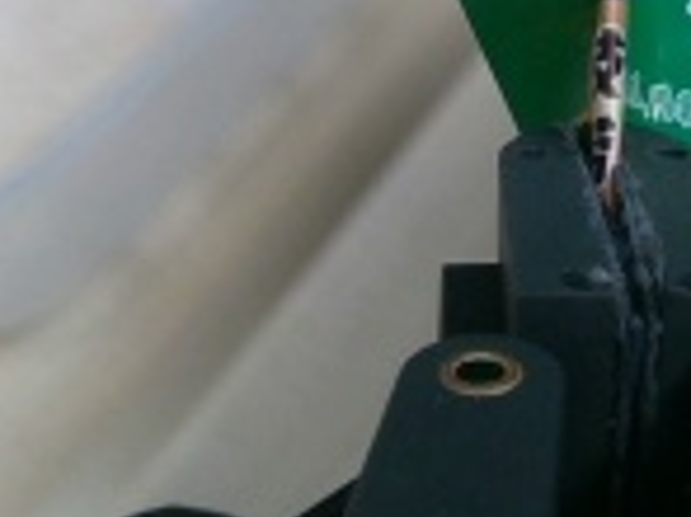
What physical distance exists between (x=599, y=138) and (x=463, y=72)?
13.1 cm

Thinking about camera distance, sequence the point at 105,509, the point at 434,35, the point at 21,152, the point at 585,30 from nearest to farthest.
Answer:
the point at 585,30
the point at 105,509
the point at 21,152
the point at 434,35

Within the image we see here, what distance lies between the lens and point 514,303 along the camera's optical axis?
0.076m

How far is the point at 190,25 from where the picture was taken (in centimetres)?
15.8

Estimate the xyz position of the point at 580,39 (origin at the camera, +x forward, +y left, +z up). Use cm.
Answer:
(10.9, -2.6, 2.4)

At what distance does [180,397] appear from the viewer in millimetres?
184

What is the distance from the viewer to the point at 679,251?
78mm

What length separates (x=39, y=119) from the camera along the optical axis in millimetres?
210

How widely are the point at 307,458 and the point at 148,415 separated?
0.092 feet

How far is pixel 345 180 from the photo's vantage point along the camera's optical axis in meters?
0.207

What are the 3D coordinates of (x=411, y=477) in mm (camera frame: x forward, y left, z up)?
(62, -4, -13)

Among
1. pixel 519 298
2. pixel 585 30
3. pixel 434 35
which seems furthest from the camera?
pixel 434 35

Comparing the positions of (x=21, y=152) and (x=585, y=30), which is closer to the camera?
(x=585, y=30)

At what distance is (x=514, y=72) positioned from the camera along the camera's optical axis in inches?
4.48

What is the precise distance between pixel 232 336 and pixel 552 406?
0.129 metres

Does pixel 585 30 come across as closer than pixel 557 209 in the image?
No

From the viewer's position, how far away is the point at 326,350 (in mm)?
189

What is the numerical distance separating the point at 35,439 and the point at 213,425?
2.8cm

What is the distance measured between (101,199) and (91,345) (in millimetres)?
30

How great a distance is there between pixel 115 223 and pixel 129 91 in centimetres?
3.8

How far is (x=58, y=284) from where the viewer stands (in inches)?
7.23

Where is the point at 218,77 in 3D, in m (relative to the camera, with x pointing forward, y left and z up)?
(0.185, 0.022, 0.033)

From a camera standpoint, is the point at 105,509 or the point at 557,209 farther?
the point at 105,509
